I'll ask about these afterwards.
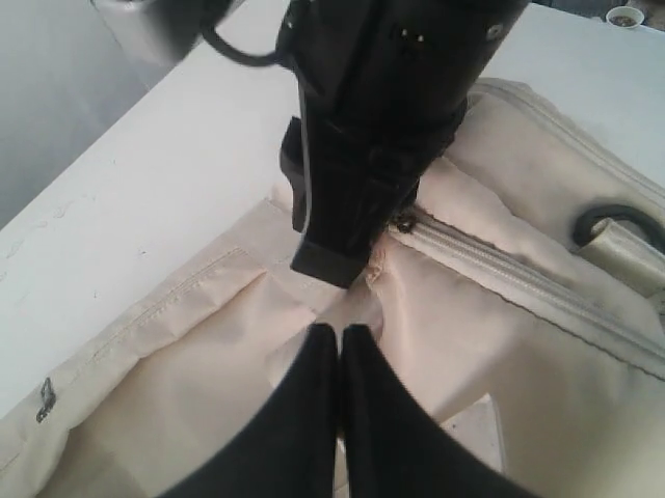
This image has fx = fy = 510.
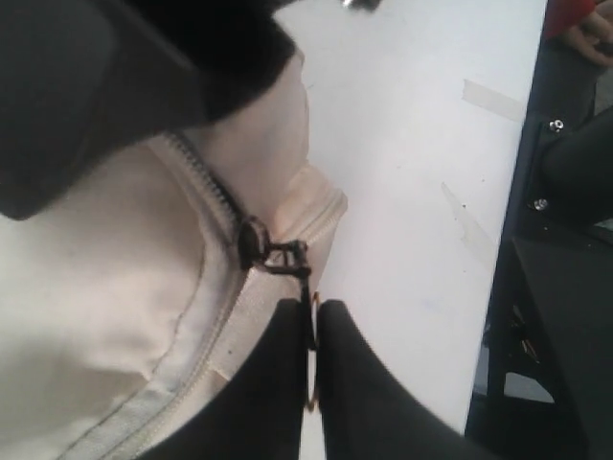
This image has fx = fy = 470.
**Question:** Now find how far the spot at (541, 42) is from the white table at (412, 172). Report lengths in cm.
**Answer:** Roughly 20.4 centimeters.

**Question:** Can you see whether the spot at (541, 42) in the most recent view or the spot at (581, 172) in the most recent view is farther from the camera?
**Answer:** The spot at (541, 42) in the most recent view.

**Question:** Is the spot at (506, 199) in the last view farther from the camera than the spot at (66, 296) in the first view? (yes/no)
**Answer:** No.

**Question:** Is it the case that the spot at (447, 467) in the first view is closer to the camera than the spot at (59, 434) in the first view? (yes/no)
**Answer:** Yes.

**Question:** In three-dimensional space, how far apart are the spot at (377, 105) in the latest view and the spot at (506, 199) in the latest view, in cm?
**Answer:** Roughly 12.5 centimeters.

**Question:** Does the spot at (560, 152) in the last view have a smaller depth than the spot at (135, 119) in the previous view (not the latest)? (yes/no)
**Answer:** Yes.

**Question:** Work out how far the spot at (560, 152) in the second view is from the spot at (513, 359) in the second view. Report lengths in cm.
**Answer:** Roughly 15.4 centimeters.

